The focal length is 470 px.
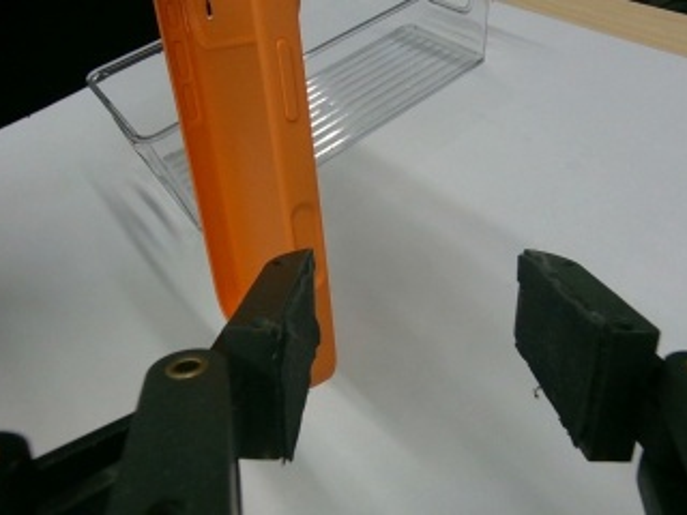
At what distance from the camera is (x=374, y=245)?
0.261 meters

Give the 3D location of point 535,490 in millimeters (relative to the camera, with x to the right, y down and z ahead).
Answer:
(73, 89, 172)

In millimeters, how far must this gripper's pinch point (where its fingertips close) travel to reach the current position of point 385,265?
140

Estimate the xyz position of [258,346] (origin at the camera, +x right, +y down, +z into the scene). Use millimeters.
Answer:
(-13, 13, 71)

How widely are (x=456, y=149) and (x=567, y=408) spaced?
0.243 m

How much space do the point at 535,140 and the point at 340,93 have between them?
151 mm

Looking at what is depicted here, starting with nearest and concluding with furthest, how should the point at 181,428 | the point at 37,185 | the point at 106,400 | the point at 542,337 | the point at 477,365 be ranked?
the point at 181,428, the point at 542,337, the point at 477,365, the point at 106,400, the point at 37,185

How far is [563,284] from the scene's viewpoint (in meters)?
0.079

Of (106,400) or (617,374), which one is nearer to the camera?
(617,374)

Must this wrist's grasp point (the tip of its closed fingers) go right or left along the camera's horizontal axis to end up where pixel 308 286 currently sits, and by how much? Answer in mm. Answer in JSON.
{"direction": "left", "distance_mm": 24}

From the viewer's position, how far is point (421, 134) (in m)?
0.313

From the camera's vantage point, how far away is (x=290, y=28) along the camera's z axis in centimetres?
10.6

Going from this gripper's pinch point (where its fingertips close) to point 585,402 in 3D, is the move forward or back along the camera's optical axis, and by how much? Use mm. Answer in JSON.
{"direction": "back", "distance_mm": 40}

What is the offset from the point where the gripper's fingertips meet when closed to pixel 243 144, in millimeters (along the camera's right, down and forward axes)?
(-51, -45, 50)

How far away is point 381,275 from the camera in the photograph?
9.76 inches

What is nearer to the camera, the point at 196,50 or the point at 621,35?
the point at 196,50

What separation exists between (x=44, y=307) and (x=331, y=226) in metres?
0.172

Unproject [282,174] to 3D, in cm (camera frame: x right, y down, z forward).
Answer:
(-1.5, -2.0, 11.7)

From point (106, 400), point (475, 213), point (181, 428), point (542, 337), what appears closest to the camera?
point (181, 428)

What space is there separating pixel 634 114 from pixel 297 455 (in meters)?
0.284

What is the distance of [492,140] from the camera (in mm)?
296

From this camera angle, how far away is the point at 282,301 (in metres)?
0.080

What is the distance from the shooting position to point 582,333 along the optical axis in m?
0.072

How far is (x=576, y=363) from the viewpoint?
7.4 centimetres

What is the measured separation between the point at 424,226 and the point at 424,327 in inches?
2.55
